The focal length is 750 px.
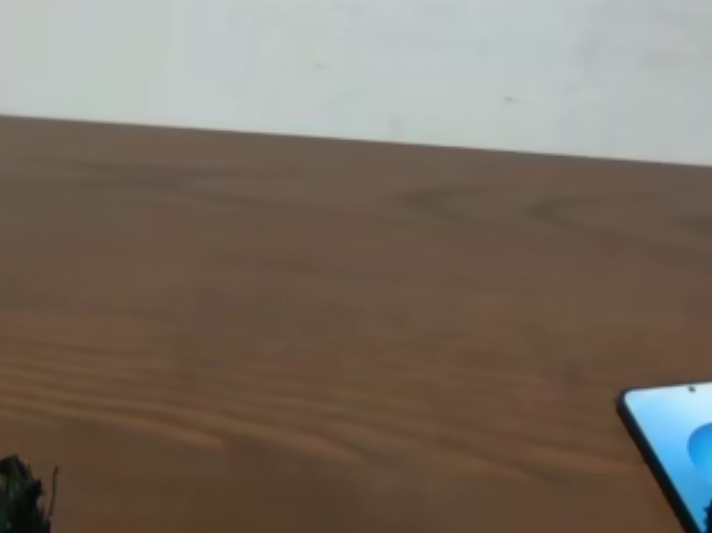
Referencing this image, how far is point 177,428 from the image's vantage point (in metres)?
0.343

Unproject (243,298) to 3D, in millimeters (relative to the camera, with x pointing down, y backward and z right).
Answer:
(19, -431, -64)

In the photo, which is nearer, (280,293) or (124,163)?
(280,293)

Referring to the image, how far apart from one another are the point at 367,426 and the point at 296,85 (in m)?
0.352

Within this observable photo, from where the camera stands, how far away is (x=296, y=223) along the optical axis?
50.8 cm

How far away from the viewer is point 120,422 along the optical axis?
34.6cm

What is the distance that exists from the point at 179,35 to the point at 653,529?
50.1 cm

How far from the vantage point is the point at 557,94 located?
1.913 feet

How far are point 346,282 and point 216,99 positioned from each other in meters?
0.262

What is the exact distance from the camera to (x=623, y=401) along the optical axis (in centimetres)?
35.0

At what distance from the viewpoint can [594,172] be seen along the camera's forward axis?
0.581m

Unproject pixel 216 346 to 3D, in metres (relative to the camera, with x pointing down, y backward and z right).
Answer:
(0.042, -0.394, -0.073)

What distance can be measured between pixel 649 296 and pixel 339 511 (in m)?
0.238

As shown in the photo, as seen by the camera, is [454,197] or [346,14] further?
[346,14]

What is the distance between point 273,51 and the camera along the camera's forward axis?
0.601 m

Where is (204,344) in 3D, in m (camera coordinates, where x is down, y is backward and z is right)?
(0.041, -0.396, -0.080)

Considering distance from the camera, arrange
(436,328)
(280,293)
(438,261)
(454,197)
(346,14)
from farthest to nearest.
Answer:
1. (346,14)
2. (454,197)
3. (438,261)
4. (280,293)
5. (436,328)

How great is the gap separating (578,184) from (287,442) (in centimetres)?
33.2

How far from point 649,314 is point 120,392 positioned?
0.950ft

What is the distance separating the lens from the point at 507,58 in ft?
1.885

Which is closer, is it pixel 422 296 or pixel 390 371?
pixel 390 371

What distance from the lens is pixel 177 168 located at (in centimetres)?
57.8

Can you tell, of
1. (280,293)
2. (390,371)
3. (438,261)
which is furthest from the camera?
(438,261)
